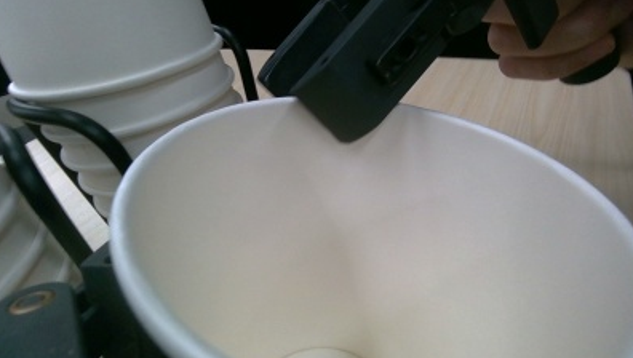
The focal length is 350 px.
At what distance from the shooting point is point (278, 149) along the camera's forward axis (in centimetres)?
9.4

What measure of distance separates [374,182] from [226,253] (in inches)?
1.77

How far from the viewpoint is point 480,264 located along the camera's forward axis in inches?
3.46

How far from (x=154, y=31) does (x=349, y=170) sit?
94 mm

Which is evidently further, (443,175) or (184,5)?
(184,5)

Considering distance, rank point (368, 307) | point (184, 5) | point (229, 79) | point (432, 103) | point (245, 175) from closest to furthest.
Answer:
point (245, 175)
point (368, 307)
point (184, 5)
point (229, 79)
point (432, 103)

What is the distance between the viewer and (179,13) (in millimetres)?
139

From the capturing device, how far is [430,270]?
9.8 centimetres

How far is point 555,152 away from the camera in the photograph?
270mm

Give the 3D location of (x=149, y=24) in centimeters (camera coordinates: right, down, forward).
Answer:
(-6.2, -5.7, 12.9)

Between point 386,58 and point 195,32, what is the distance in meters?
0.093

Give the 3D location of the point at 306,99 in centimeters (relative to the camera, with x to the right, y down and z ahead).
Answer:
(-0.3, -2.2, 9.6)

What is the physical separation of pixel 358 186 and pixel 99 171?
111 mm

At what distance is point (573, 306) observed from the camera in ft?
0.212

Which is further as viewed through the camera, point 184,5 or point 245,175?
point 184,5

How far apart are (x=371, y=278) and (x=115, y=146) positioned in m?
0.103

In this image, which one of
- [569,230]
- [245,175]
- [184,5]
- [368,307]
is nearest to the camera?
[569,230]

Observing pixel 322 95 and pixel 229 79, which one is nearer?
pixel 322 95

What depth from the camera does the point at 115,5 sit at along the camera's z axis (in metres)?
0.121

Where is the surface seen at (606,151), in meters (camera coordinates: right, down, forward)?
(0.224, -0.022, 0.265)

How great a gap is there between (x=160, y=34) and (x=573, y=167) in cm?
28.1

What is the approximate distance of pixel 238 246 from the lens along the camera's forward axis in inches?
3.61

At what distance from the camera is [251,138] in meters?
0.090
